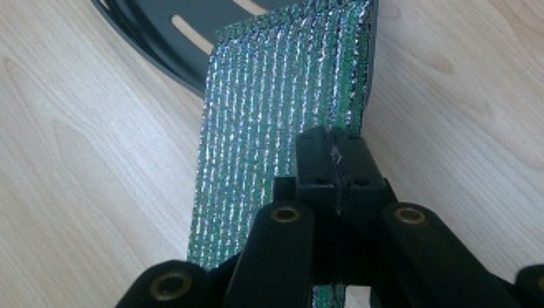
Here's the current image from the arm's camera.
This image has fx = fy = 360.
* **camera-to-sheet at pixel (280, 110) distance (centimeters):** 14.9
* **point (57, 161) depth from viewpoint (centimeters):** 24.9
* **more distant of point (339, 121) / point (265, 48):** point (265, 48)
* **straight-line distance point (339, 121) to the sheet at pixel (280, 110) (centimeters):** 3.4
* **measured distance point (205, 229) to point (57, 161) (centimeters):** 13.8
